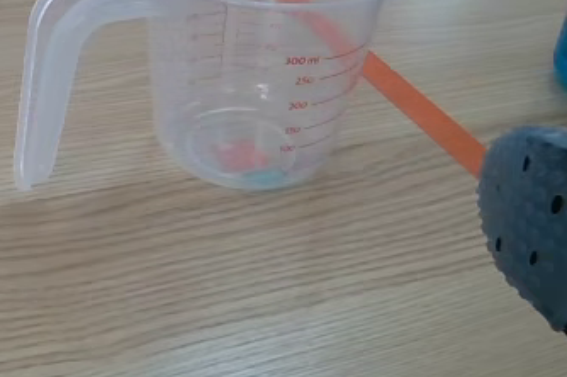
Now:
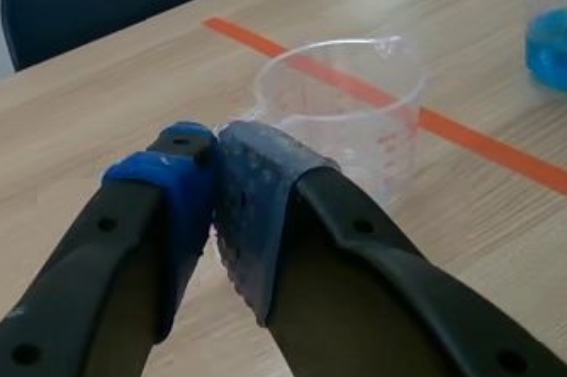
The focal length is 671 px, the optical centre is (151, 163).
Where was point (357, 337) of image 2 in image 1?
on the gripper
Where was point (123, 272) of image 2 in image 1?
on the gripper
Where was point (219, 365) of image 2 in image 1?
out of view
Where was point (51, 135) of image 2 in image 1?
out of view
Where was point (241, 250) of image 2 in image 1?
on the gripper
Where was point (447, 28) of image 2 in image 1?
out of view
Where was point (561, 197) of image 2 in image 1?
hidden
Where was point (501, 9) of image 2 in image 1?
out of view
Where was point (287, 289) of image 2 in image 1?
on the gripper
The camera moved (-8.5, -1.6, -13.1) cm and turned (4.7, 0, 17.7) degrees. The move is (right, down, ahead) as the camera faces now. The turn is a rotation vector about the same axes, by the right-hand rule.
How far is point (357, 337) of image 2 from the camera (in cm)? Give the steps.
Same point in image 1: it moves with the camera, so can't triangulate
Depth: about 7.1 cm
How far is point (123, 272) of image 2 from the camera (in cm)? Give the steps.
Same point in image 1: it moves with the camera, so can't triangulate
Depth: about 7.0 cm
